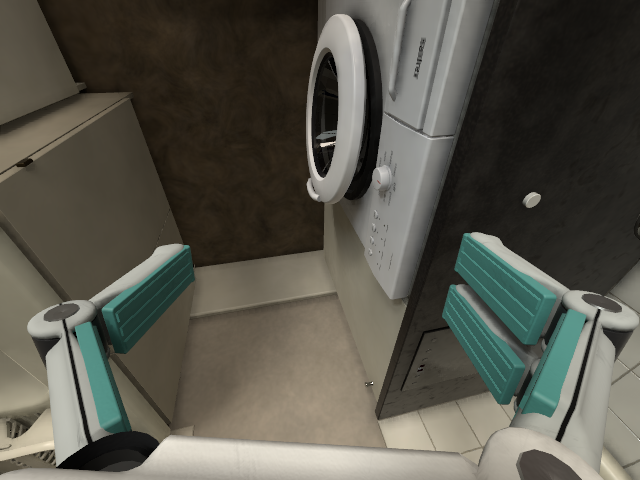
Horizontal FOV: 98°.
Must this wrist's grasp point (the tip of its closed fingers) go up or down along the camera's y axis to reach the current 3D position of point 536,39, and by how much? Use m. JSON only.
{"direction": "up", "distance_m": 0.242}

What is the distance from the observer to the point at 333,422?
3.129 feet

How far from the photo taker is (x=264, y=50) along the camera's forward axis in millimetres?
1010

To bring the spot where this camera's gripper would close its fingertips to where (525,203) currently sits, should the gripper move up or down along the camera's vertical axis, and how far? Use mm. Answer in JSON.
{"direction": "up", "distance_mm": 75}

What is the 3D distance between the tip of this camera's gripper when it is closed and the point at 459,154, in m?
0.365

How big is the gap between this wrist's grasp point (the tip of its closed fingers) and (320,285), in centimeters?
130.1

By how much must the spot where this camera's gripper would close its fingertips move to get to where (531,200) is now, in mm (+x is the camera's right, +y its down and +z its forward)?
(350, -79, 330)

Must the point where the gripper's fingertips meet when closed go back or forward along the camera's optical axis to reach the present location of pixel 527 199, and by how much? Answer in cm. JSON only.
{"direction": "forward", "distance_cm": 33.0}

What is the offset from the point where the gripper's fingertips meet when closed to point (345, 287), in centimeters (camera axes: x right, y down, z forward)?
(10.9, 19.0, 106.3)

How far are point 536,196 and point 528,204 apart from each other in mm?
16

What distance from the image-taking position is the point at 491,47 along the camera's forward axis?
327 mm

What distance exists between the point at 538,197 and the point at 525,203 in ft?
0.069

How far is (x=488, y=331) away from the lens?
10.1 centimetres

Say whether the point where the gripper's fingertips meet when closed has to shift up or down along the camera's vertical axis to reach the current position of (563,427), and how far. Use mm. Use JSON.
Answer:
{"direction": "down", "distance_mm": 17}

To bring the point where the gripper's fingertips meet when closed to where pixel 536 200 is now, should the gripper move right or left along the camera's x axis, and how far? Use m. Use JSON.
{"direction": "right", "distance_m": 0.360}

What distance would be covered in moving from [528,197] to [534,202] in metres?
0.017

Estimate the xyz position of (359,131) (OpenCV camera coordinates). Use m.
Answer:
(0.084, -0.230, 0.589)

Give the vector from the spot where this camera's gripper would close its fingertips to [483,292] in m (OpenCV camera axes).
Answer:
(0.060, 0.006, -0.026)

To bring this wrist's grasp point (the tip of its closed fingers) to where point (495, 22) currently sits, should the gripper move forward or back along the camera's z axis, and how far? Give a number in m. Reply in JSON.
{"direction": "forward", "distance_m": 0.188}

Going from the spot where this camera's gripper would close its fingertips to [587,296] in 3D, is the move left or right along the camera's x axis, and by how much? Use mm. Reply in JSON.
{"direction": "right", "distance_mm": 71}
